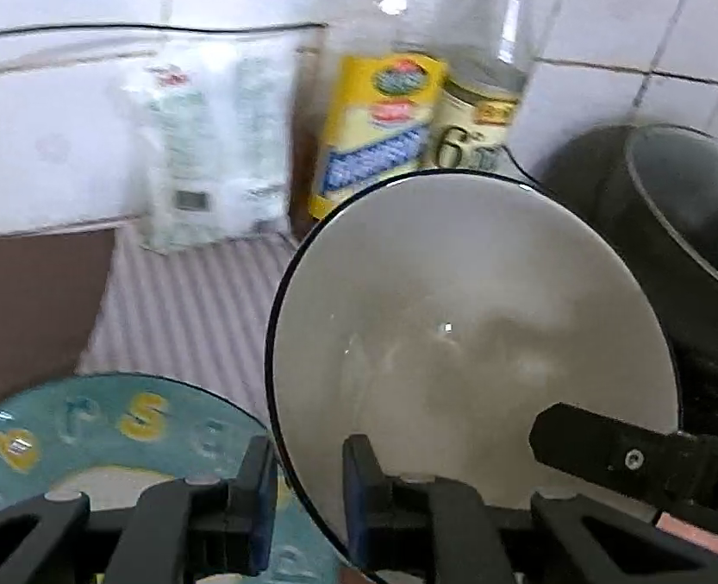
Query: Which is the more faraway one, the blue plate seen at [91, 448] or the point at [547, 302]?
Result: the blue plate seen at [91, 448]
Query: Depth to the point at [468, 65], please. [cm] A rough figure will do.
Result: 43cm
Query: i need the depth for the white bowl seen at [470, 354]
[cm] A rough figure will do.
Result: 21cm
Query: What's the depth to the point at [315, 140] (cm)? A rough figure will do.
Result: 44cm
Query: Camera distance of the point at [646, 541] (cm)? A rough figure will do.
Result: 8cm
